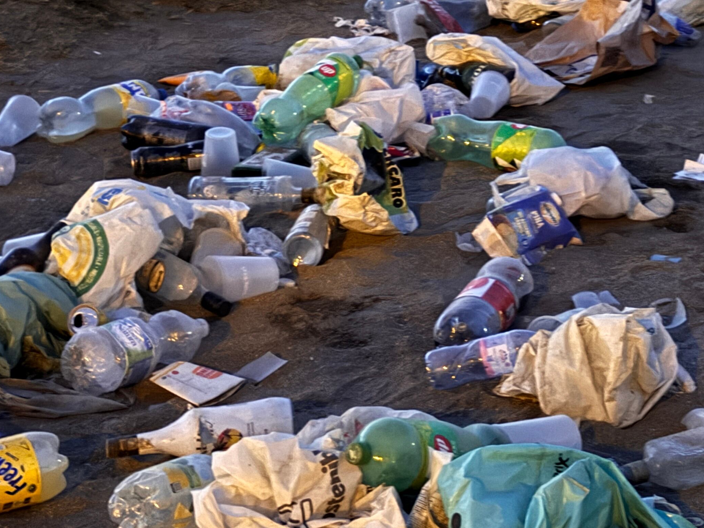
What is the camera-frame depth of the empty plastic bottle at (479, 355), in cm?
248.4
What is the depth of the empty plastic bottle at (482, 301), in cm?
266.6
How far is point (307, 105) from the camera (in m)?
3.63
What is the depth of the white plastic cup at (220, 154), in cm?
348.2
